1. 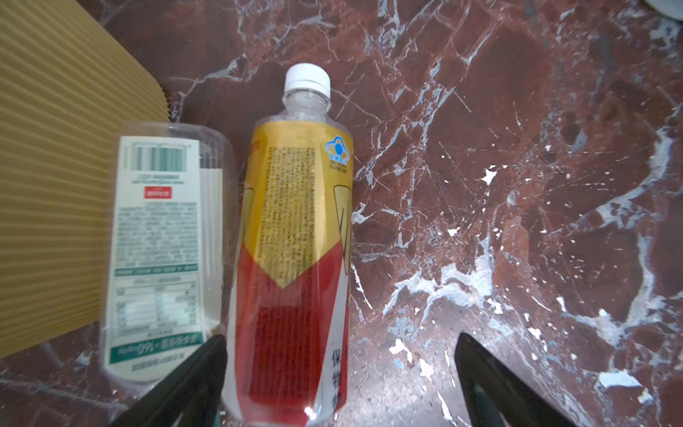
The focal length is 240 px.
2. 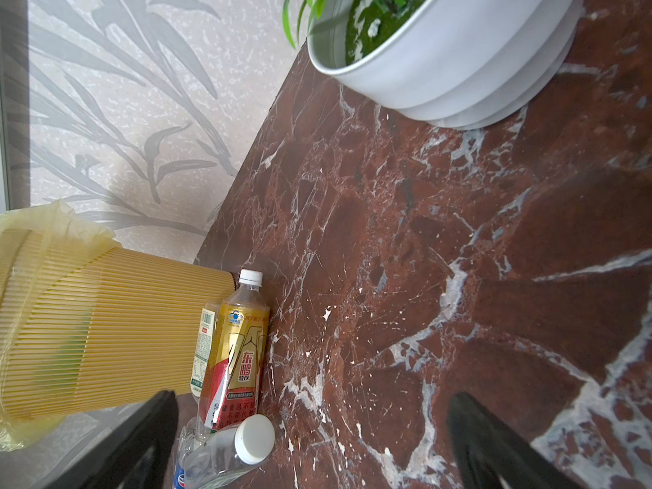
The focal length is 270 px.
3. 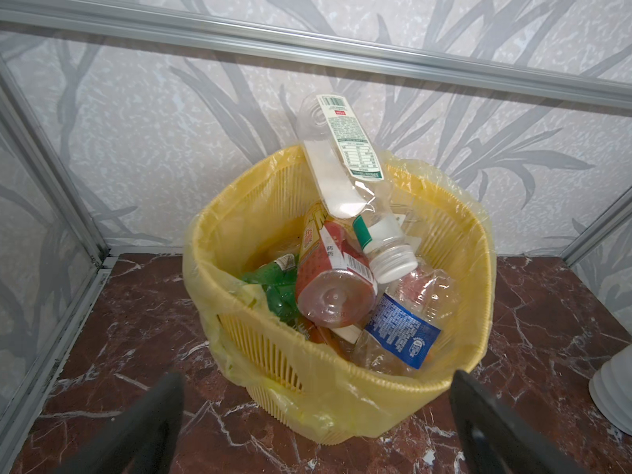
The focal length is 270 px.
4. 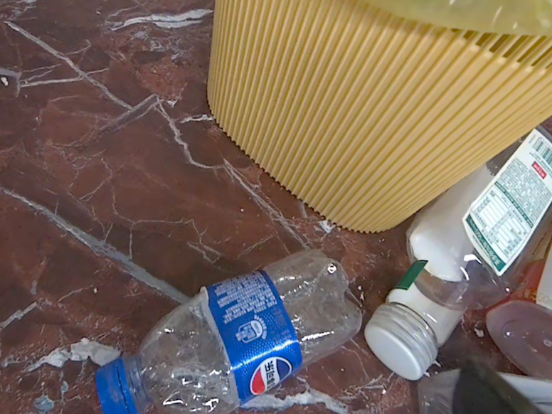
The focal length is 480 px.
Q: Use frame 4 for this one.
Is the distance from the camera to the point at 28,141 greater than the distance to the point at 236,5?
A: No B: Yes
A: B: Yes
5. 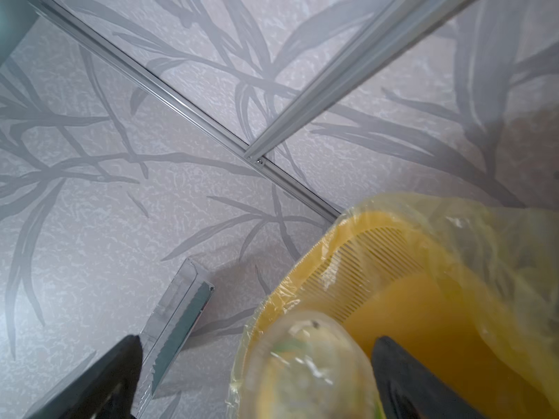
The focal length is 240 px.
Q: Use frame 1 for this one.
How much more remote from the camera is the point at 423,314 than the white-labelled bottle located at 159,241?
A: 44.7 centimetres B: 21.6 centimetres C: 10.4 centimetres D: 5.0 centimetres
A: D: 5.0 centimetres
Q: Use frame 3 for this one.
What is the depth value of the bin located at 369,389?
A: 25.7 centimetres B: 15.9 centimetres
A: B: 15.9 centimetres
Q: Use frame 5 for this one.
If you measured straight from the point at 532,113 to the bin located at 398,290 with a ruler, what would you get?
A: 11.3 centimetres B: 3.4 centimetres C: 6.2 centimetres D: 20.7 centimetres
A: D: 20.7 centimetres
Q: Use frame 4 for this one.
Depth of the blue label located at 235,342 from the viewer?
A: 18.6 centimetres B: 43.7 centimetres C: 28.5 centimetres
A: C: 28.5 centimetres
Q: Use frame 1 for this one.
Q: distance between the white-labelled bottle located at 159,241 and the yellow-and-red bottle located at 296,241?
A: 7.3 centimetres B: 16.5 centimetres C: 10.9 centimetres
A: A: 7.3 centimetres
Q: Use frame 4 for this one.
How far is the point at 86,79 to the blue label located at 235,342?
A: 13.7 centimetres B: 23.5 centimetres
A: B: 23.5 centimetres
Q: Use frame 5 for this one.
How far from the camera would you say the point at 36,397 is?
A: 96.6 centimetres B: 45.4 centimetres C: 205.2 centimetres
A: B: 45.4 centimetres
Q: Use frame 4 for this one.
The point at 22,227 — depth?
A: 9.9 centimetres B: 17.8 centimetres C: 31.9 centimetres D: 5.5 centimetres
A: C: 31.9 centimetres
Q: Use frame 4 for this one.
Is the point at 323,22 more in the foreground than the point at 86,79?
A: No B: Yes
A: B: Yes
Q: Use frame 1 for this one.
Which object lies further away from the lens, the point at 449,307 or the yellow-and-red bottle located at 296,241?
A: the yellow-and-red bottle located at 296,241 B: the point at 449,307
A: B: the point at 449,307
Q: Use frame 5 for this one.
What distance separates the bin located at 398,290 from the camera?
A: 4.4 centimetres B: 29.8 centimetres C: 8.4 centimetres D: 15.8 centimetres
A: B: 29.8 centimetres
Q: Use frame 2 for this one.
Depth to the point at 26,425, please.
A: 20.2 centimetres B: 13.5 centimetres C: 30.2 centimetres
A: C: 30.2 centimetres
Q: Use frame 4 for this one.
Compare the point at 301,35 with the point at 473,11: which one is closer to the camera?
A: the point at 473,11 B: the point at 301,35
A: A: the point at 473,11
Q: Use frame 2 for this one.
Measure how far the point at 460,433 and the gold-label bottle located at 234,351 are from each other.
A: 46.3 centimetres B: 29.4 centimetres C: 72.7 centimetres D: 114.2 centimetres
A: B: 29.4 centimetres
